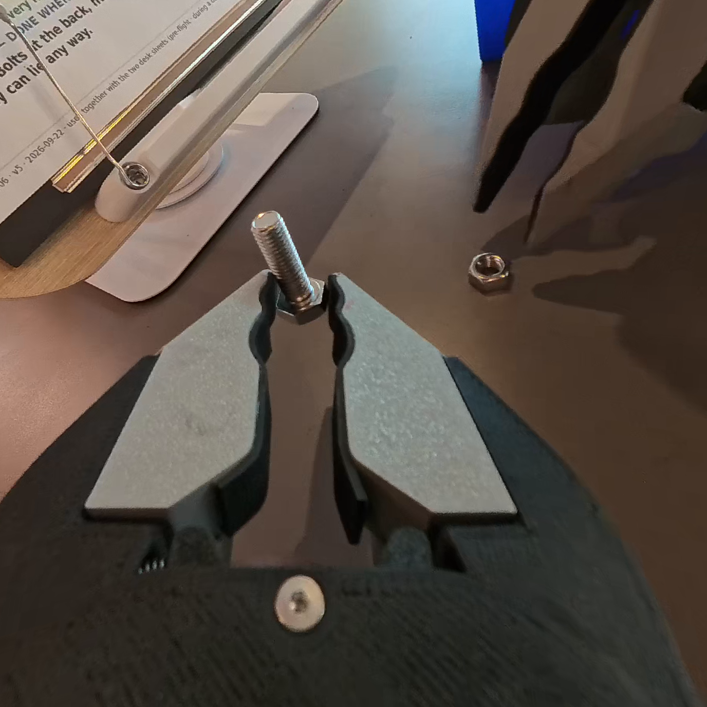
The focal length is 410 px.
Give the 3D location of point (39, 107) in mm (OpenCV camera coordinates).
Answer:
(-128, -101, 144)

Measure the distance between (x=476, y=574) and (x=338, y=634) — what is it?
2.1 centimetres

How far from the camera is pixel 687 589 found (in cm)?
13.7

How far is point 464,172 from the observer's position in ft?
0.79

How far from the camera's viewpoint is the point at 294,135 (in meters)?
0.30

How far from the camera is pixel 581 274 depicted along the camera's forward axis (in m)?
0.19

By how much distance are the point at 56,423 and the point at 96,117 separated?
166mm

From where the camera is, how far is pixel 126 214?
164 millimetres

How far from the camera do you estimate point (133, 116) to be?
164 mm

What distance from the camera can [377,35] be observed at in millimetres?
352

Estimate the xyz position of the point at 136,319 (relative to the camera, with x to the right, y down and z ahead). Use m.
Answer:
(-0.140, -0.023, 0.247)

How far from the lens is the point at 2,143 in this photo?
0.14 meters

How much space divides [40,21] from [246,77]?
0.09 meters

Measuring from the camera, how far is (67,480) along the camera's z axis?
65 mm

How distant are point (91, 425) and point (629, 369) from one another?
0.582ft

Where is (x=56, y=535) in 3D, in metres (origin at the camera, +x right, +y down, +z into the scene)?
(-0.044, 0.026, 0.058)
